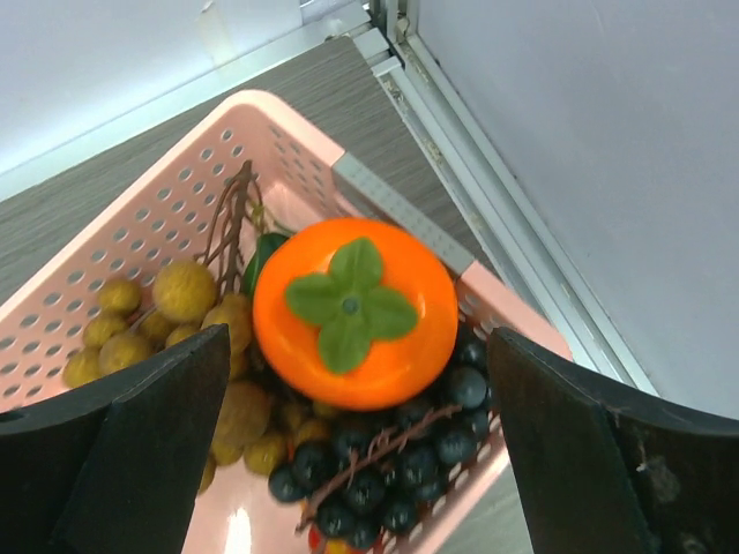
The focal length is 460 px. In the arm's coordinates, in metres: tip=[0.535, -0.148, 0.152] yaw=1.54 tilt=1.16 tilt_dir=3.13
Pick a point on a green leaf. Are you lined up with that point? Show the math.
Green leaf: at (390, 316)
Where the gripper would land, going straight down: (359, 344)
Gap right in the image ≈ 0.012 m
Gap up in the image ≈ 0.010 m
Image right, in the arm's axes = (cos(yaw), sin(yaw)) = (cos(1.54), sin(1.54)) = (0.031, 1.000)
Image up, in the arm's axes = (-sin(yaw), cos(yaw)) = (-1.000, 0.031)
Move = gap right · image right + gap up · image up = 0.012 · (0.031, 1.000) + 0.010 · (-1.000, 0.031) = (-0.010, 0.012) m
Goal = tip + move = (0.535, -0.148) + (-0.010, 0.012) = (0.525, -0.136) m
Length of the move = √((-0.010)² + 0.012²) = 0.016 m
Lined up (within 0.02 m)? 0.016 < 0.02, so yes
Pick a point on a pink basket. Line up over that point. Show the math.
Pink basket: at (314, 181)
Where the gripper would land, going straight down: (359, 344)
Gap right in the image ≈ -0.027 m
Gap up in the image ≈ 0.095 m
Image right, in the arm's axes = (cos(yaw), sin(yaw)) = (cos(1.54), sin(1.54)) = (0.031, 1.000)
Image up, in the arm's axes = (-sin(yaw), cos(yaw)) = (-1.000, 0.031)
Move = gap right · image right + gap up · image up = -0.027 · (0.031, 1.000) + 0.095 · (-1.000, 0.031) = (-0.096, -0.024) m
Goal = tip + move = (0.535, -0.148) + (-0.096, -0.024) = (0.439, -0.172) m
Length of the move = √((-0.096)² + (-0.024)²) = 0.099 m
Lined up before moving (within 0.02 m)? 0.099 ≥ 0.02, so no
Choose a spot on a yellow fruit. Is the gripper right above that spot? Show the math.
Yellow fruit: at (183, 291)
Where the gripper would land, going straight down: (359, 344)
Gap right in the image ≈ -0.075 m
Gap up in the image ≈ 0.025 m
Image right, in the arm's axes = (cos(yaw), sin(yaw)) = (cos(1.54), sin(1.54)) = (0.031, 1.000)
Image up, in the arm's axes = (-sin(yaw), cos(yaw)) = (-1.000, 0.031)
Move = gap right · image right + gap up · image up = -0.075 · (0.031, 1.000) + 0.025 · (-1.000, 0.031) = (-0.027, -0.074) m
Goal = tip + move = (0.535, -0.148) + (-0.027, -0.074) = (0.508, -0.222) m
Length of the move = √((-0.027)² + (-0.074)²) = 0.079 m
Lined up (within 0.02 m)? 0.079 ≥ 0.02, so no
